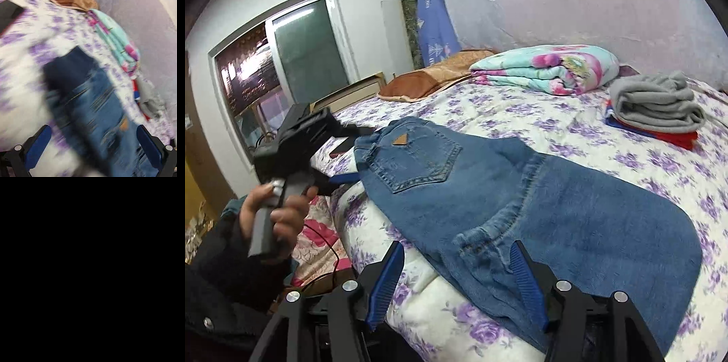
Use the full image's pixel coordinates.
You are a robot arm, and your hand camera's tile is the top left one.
Straight-line distance, the jeans at (94, 118) to pixel (60, 44) in cm?
16.4 centimeters
is the jeans at (94, 118) closer than 4.8 centimeters to the camera
Answer yes or no.
No
What's the z-distance of pixel (153, 44) from the camera in cm?
72.6 centimeters
What's the depth of pixel (154, 108) in this frame in cm?
49.5 centimeters
depth from camera for pixel (45, 169)
Report lengths in cm.
7.9 centimeters
For this image, is the camera closer to pixel (153, 77) or not, when compared with pixel (78, 95)? Answer yes or no.
No
Tell me which of pixel (60, 44) and pixel (170, 88) sits nearer to the lens.
Pixel (60, 44)
